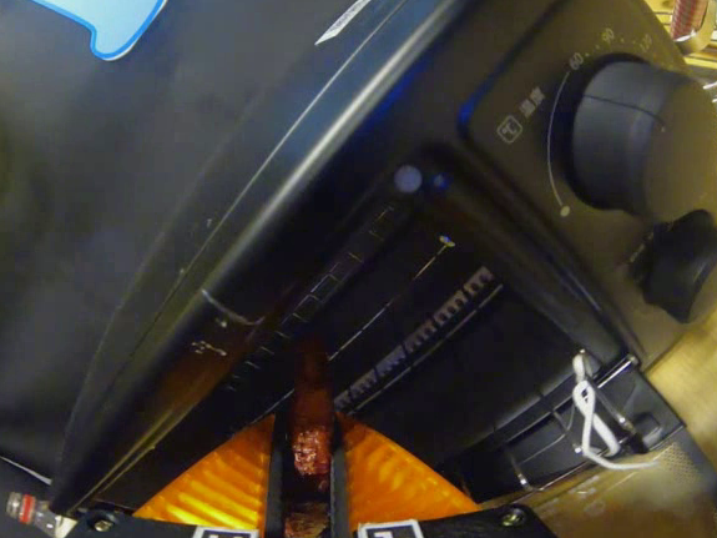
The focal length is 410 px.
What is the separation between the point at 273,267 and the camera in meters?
0.07

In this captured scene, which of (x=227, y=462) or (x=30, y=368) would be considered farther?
(x=30, y=368)

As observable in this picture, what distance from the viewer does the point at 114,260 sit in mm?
420

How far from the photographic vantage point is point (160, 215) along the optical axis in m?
0.40

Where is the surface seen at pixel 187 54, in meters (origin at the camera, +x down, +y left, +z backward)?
(-0.233, 0.155, -0.302)

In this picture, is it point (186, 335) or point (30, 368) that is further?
point (30, 368)

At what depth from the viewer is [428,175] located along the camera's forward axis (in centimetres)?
6.7

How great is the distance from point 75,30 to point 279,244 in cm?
42.8

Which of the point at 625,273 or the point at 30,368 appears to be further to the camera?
the point at 30,368

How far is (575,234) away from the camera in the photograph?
0.08 meters

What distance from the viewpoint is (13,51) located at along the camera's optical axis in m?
0.23

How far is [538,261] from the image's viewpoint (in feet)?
0.29

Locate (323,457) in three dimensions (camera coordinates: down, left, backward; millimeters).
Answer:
(63, 8, -105)

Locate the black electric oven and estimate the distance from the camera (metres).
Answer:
(358, 80), 0.058 metres

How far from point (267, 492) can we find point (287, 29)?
0.39 meters

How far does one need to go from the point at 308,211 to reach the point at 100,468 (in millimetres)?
126

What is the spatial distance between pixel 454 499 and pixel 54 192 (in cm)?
47.7

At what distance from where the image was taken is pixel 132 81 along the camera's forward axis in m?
0.30
